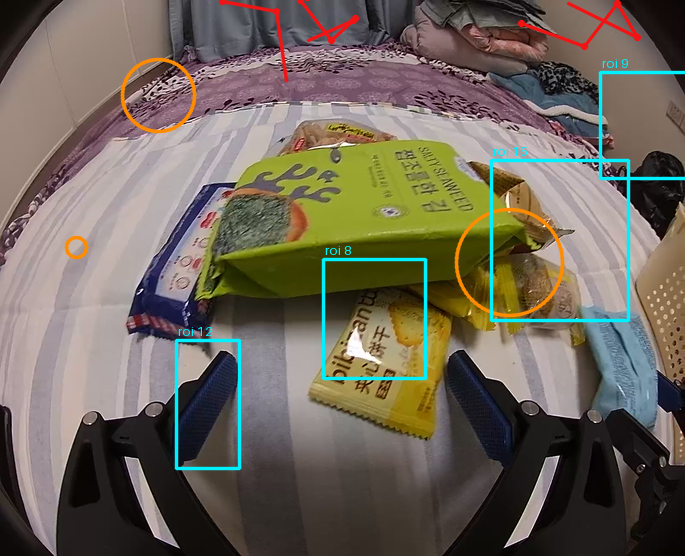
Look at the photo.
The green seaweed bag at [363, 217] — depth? Around 0.095m
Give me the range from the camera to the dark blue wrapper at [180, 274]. Around 0.116m
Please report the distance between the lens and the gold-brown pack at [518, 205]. Around 0.117m
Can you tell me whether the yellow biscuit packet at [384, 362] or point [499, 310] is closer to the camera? The yellow biscuit packet at [384, 362]
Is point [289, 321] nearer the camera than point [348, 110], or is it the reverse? Point [289, 321]
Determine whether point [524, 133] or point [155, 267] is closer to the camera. Point [155, 267]
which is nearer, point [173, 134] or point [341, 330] Point [341, 330]
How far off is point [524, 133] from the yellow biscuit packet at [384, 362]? Around 0.717m
